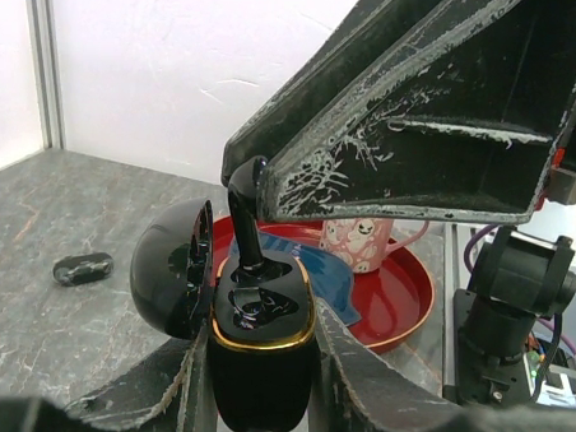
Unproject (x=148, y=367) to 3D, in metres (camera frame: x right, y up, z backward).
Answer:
(-0.026, -0.029, -0.091)

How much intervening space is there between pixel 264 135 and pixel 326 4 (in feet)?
2.18

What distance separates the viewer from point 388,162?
0.421 ft

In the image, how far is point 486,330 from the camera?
0.51 m

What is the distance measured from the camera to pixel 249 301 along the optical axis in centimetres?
12.4

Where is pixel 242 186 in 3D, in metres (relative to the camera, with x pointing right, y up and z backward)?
(-0.011, 0.007, -0.121)

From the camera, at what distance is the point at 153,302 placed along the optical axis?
0.11 metres

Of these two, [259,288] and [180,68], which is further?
[180,68]

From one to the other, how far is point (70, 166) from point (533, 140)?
82.8 cm

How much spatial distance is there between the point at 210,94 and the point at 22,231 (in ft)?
1.19

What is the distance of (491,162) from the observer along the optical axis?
5.73 inches

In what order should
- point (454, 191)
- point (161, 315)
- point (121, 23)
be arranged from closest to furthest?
point (161, 315) → point (454, 191) → point (121, 23)

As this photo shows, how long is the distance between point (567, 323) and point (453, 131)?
0.59 metres

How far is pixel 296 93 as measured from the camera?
0.13 metres

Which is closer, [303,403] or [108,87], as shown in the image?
[303,403]

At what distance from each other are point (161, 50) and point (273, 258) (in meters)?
0.77

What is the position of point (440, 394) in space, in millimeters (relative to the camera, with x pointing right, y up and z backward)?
(148, -174, -479)

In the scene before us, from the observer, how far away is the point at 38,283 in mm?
550

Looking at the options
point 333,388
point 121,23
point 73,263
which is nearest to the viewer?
point 333,388

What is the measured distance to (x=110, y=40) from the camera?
840 mm

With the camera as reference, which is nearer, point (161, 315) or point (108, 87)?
point (161, 315)

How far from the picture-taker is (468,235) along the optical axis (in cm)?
79.1

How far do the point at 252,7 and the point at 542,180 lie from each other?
2.294ft
